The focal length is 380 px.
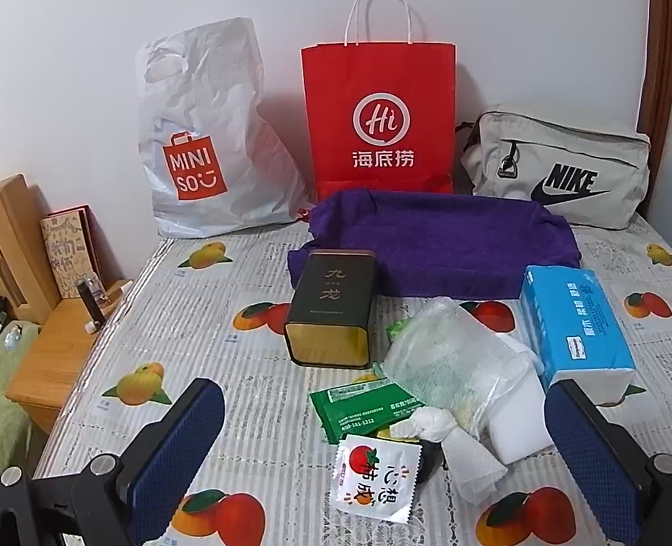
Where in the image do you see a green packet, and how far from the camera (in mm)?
[364, 409], 296 mm

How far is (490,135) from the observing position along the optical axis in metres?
0.574

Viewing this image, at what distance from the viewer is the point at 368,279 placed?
0.391 metres

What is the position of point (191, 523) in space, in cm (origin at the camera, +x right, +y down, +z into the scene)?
(-12.5, 20.2, 24.9)

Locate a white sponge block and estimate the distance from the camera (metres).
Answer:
(520, 417), 0.253 metres

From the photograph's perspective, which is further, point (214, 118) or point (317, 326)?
point (214, 118)

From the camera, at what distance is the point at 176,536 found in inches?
9.38

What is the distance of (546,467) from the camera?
0.257 metres

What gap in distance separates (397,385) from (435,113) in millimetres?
408

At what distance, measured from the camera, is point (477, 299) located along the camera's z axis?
43.6 centimetres

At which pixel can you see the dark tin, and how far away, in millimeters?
[332,308], 356 millimeters

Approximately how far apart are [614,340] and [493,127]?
0.419 m

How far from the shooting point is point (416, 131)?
54.6cm

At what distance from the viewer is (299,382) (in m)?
0.368

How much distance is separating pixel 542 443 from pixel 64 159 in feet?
3.227

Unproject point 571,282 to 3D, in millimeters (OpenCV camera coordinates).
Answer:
(250, 11, 355)

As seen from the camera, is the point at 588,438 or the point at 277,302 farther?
the point at 277,302

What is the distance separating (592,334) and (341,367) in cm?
24.8

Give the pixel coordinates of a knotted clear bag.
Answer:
(448, 369)

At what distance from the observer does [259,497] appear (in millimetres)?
270
